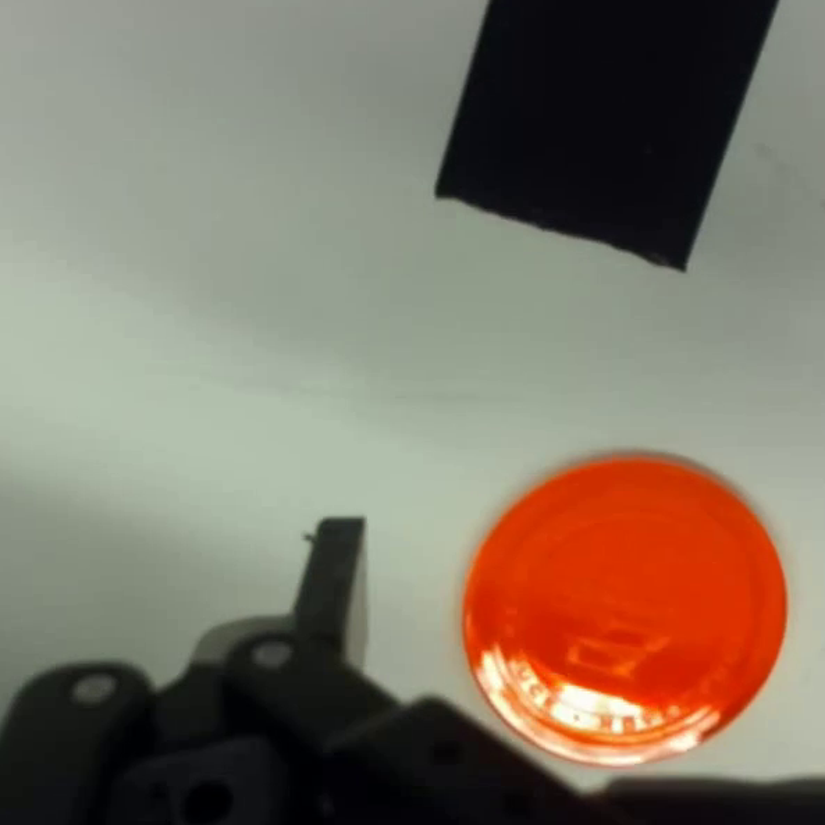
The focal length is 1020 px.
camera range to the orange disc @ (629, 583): 20.8 cm.
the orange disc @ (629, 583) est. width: 6.6 cm.
